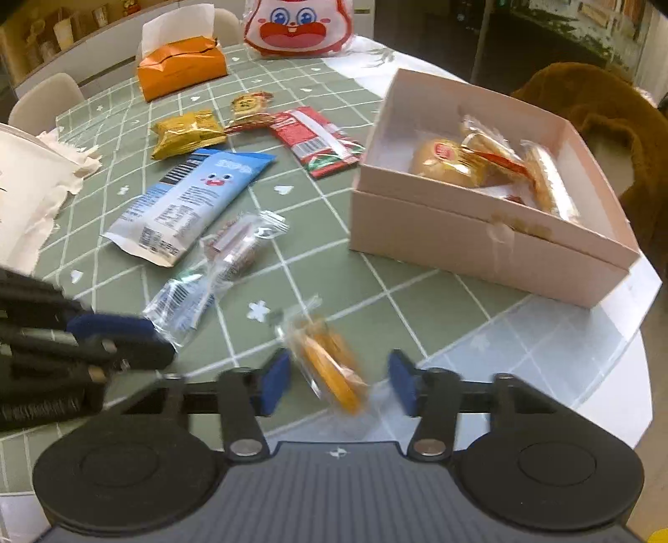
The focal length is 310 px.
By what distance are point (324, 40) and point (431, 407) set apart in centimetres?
59.5

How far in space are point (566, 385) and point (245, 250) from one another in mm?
233

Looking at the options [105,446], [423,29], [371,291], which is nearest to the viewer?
[105,446]

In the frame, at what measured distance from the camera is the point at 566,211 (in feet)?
0.646

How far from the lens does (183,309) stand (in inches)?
7.20

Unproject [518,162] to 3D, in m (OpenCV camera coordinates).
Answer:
(0.151, -0.100, 0.216)

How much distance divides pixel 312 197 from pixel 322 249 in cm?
5.4

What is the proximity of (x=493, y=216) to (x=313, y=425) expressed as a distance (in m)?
0.147

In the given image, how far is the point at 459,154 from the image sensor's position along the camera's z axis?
0.724 feet

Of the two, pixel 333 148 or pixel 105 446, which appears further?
pixel 333 148

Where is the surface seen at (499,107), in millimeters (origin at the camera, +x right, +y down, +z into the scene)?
(167, -180, 254)

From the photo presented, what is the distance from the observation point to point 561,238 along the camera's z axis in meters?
0.147

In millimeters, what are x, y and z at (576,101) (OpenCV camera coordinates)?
(521, -396, 442)

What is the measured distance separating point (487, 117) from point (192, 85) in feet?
1.514

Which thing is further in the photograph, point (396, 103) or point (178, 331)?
point (396, 103)

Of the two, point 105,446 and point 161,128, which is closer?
point 105,446

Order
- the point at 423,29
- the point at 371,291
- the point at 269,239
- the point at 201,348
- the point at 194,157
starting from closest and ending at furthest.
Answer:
the point at 201,348, the point at 371,291, the point at 269,239, the point at 194,157, the point at 423,29

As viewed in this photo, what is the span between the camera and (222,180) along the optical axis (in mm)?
235

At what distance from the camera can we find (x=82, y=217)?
0.239m

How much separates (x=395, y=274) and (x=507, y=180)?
13.6 centimetres

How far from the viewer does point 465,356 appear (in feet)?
0.553

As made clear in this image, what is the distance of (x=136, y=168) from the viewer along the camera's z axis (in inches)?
10.88

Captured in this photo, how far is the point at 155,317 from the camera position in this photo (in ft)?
0.588
